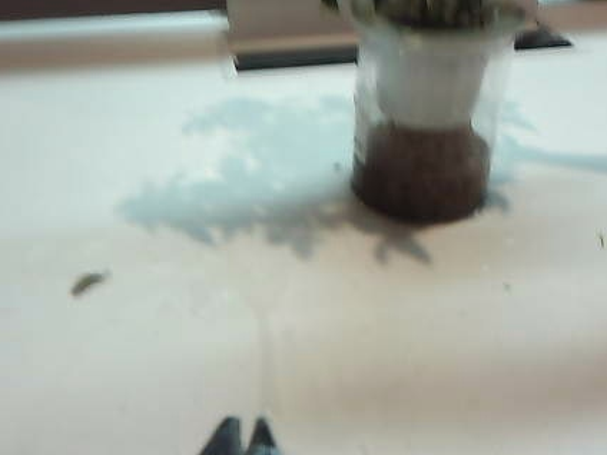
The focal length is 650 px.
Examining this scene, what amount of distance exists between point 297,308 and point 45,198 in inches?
8.76

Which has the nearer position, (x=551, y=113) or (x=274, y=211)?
(x=274, y=211)

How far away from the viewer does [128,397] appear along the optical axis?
34.2 centimetres

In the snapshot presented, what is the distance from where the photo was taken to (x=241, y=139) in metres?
0.56

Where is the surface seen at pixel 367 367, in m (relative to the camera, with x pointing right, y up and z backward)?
(0.034, -0.075, -0.356)

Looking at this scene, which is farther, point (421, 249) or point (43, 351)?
point (421, 249)

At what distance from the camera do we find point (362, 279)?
1.353 feet

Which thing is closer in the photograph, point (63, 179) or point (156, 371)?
point (156, 371)

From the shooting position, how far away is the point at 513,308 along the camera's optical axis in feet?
1.28

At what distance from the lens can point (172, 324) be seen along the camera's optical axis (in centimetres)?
38.2

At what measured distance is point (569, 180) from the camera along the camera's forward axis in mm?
500

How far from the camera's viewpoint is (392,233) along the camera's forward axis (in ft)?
1.47

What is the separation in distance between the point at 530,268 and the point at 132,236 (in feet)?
0.87

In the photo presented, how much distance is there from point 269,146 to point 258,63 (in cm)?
17.6

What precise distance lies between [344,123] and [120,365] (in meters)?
0.31

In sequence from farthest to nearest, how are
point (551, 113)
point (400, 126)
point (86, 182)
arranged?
point (551, 113) → point (86, 182) → point (400, 126)

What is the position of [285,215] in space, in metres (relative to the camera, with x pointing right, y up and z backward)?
(-0.013, 0.009, -0.467)

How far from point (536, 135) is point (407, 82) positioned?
205mm

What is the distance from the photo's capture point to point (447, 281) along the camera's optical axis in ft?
1.35

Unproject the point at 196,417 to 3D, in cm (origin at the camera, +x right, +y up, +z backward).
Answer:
(-5.3, -9.4, -33.2)

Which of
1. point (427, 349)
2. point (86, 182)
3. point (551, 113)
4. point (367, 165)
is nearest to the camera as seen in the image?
point (427, 349)

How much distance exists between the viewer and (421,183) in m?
0.44

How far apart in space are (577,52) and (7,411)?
0.65 meters
